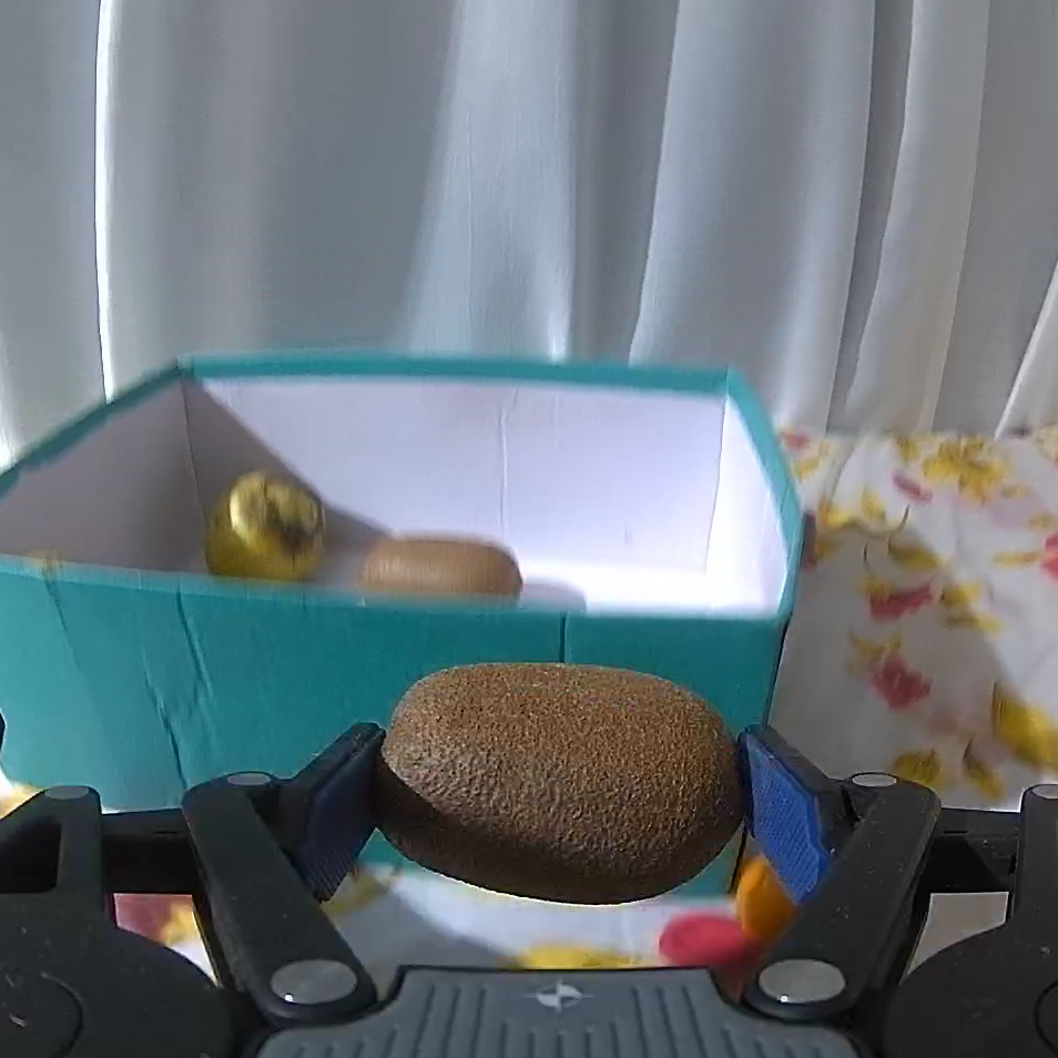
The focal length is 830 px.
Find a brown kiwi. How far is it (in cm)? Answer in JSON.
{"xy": [561, 799], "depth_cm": 11.0}
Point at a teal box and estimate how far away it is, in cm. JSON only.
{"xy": [282, 671], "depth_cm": 20.8}
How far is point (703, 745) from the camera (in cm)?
11.9
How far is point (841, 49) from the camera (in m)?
0.414
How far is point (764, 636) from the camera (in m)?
0.189
